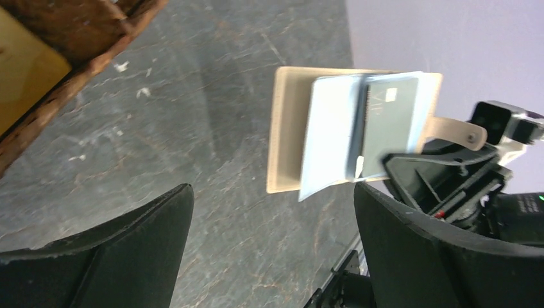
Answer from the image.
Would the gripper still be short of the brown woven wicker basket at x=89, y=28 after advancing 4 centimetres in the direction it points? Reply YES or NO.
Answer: YES
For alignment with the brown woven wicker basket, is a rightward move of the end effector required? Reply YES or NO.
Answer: NO
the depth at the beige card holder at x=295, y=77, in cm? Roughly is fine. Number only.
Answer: 20
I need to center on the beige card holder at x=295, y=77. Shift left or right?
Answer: right
